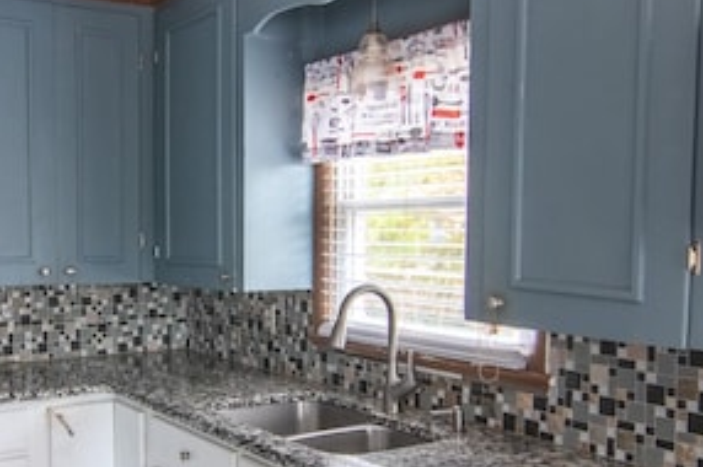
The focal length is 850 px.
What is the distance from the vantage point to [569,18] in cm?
183

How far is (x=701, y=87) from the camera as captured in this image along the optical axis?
1598 millimetres

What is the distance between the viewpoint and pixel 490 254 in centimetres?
200

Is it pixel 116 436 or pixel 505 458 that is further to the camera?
pixel 116 436

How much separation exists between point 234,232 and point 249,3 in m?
0.76

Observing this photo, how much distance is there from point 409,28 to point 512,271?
996 mm

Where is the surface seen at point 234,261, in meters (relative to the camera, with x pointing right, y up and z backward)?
(-0.41, -0.10, -2.92)

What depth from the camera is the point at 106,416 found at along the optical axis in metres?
2.88

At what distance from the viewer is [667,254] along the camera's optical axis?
5.39 ft

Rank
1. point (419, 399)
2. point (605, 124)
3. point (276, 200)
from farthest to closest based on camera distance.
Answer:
1. point (276, 200)
2. point (419, 399)
3. point (605, 124)

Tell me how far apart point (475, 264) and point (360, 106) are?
2.73 feet

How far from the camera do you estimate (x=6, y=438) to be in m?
2.66

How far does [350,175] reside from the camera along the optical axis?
295 centimetres

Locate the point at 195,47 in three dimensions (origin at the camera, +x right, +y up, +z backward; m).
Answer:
(-0.58, 0.68, -3.12)

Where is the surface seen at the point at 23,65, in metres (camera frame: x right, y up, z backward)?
(-1.23, 0.63, -3.08)

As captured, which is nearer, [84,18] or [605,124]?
[605,124]

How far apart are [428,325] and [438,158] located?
0.50 metres

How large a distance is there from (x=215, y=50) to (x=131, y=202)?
0.74 metres

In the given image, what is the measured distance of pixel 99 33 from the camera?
10.7ft

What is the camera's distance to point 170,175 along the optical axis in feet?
10.8

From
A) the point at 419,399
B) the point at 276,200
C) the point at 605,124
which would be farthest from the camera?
the point at 276,200

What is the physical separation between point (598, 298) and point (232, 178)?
1.51 metres
